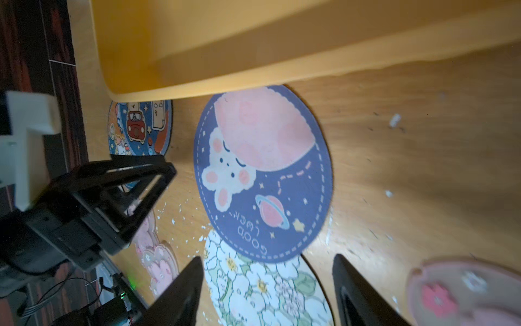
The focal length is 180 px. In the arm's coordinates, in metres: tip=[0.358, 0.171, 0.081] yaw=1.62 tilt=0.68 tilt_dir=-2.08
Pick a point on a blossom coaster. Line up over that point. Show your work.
Blossom coaster: at (467, 293)
Spot straight below the gripper: (311, 216)
Error right in the image ≈ 0.094 m
Error up in the image ≈ -0.022 m
Image right, in the arm's axes = (cos(yaw), sin(yaw)) = (cos(1.62), sin(1.62)) = (-0.049, 0.999)
Image up, in the arm's axes = (-sin(yaw), cos(yaw)) = (-0.999, -0.049)
Move = error right × image right + error up × image up = 0.094 × (-0.049, 0.999) + (-0.022) × (-0.999, -0.049) = (0.017, 0.095) m
Target = tip + move = (0.358, 0.171) + (0.017, 0.095) = (0.375, 0.266) m
Length of the move = √(0.017² + 0.095²) = 0.097 m
Lined up before moving (within 0.02 m)? 0.097 ≥ 0.02, so no
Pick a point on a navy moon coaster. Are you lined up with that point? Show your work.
Navy moon coaster: at (263, 162)
Spot straight below the gripper: (311, 216)
Error right in the image ≈ -0.049 m
Error up in the image ≈ 0.040 m
Image right, in the arm's axes = (cos(yaw), sin(yaw)) = (cos(1.62), sin(1.62)) = (-0.049, 0.999)
Image up, in the arm's axes = (-sin(yaw), cos(yaw)) = (-0.999, -0.049)
Move = error right × image right + error up × image up = -0.049 × (-0.049, 0.999) + 0.040 × (-0.999, -0.049) = (-0.038, -0.051) m
Target = tip + move = (0.358, 0.171) + (-0.038, -0.051) = (0.320, 0.120) m
Length of the move = √((-0.038)² + (-0.051)²) = 0.064 m
Lined up (within 0.02 m)? 0.064 ≥ 0.02, so no
